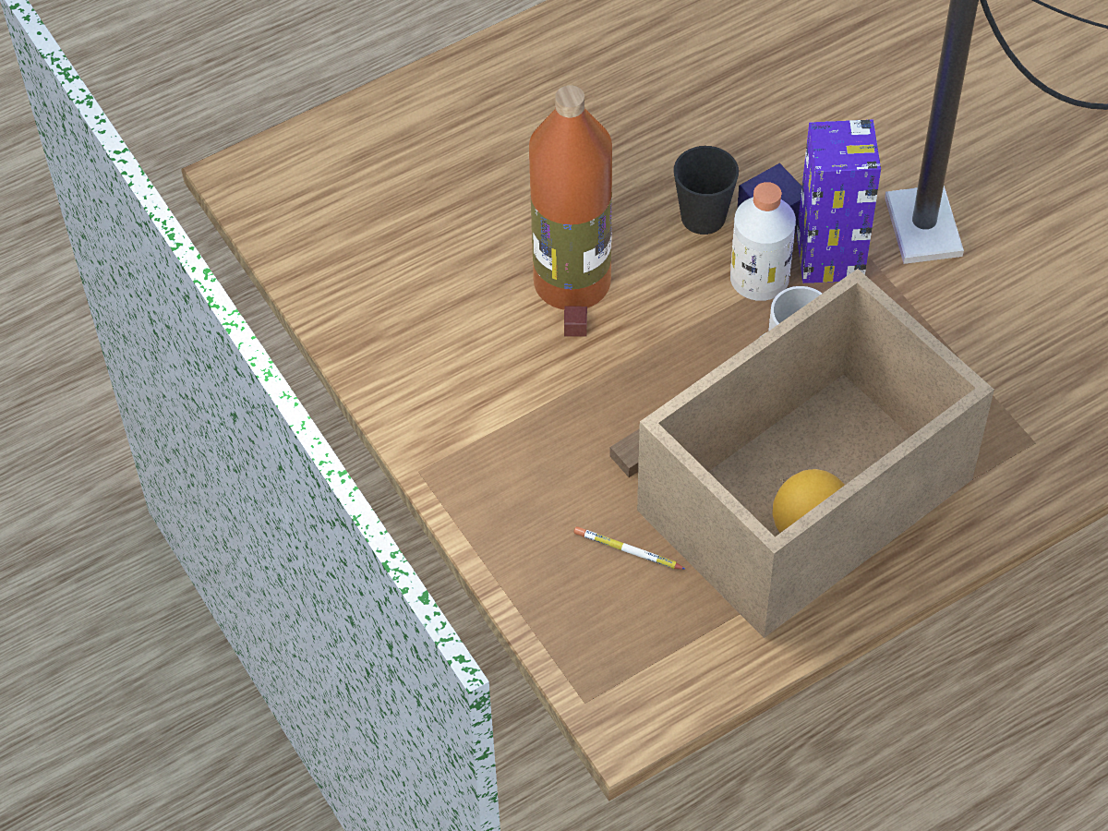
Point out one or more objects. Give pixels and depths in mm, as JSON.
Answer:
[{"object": "cube", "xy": [575, 321], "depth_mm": 2679}, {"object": "bottle", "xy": [763, 244], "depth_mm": 2637}]

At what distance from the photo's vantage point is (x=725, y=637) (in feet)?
8.149

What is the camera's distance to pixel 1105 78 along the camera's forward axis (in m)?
2.901

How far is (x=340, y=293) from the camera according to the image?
273.7cm

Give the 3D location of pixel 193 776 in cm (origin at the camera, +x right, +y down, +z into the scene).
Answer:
(-46.6, 46.6, 312.5)

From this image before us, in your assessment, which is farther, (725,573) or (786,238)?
(786,238)

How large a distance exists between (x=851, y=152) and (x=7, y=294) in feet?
4.899

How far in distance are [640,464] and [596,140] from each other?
0.341 metres

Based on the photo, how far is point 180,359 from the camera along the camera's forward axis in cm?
254.2

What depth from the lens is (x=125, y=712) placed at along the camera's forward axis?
317.8cm

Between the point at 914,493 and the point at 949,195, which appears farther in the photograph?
the point at 949,195

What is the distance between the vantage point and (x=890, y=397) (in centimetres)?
260.2

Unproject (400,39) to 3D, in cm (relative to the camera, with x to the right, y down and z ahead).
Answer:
(-24.4, -59.6, 383.5)

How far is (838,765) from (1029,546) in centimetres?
67.4

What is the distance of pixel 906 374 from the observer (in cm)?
254.6

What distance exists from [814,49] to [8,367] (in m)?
1.291

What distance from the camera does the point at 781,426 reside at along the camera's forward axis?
2.623 metres
